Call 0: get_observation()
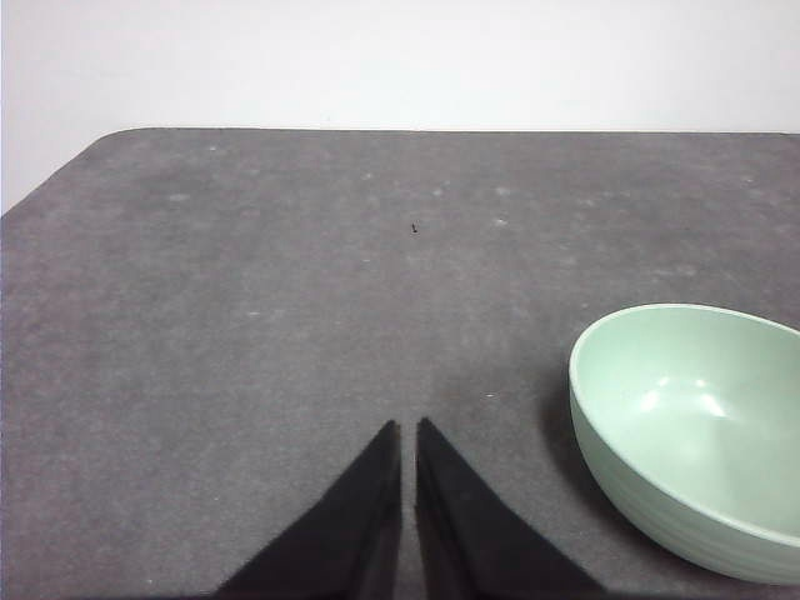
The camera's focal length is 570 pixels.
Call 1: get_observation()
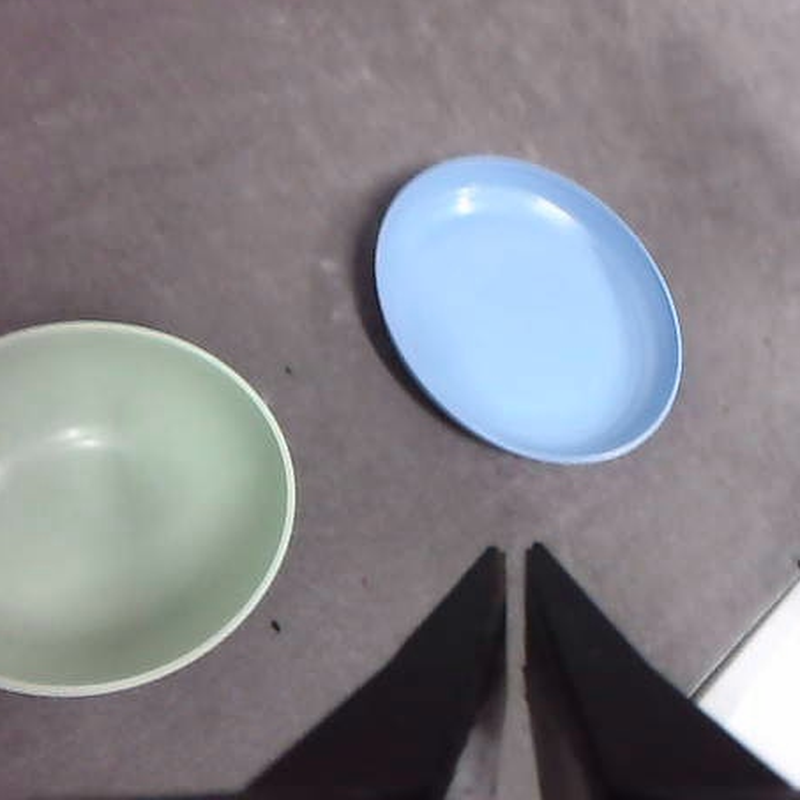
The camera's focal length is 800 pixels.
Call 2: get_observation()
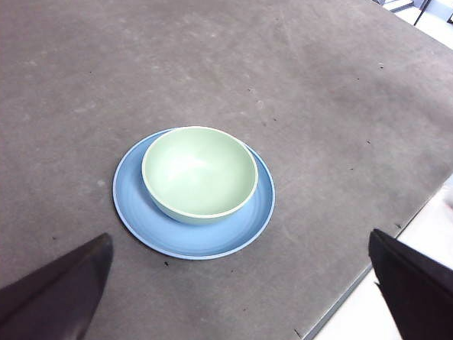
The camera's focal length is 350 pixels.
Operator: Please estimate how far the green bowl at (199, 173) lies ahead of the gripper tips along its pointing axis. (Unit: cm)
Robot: About 33.2 cm along the axis.
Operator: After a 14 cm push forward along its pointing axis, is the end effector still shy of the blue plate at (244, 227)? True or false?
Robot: true
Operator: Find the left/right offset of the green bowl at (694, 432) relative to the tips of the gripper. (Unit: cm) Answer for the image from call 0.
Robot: 14.1 cm to the right, roughly.
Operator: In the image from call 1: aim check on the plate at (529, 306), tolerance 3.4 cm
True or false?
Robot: false
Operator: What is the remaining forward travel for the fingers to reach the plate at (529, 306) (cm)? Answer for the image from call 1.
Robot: 36.5 cm or so.
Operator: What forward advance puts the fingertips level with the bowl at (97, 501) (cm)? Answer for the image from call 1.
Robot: Around 19.4 cm forward.
